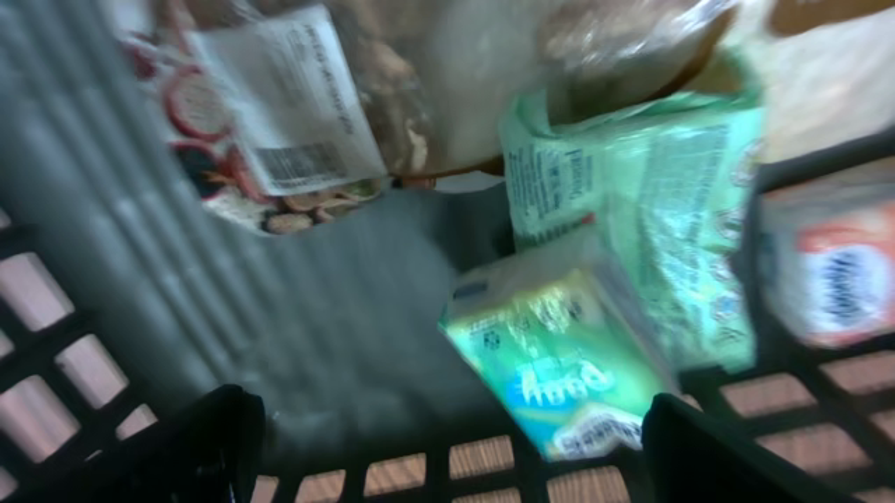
Determine if the end effector, advanced 3 inches along its pointing direction, would still be short of the teal packet at (546, 323). Format: JSON -> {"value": false}
Identify whether the teal packet at (546, 323) is left or right of the gripper in the image. Format: JSON -> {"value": "right"}
Hey, is the pale green packet at (648, 168) within 7 inches of your fingertips right now? Format: JSON -> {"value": true}
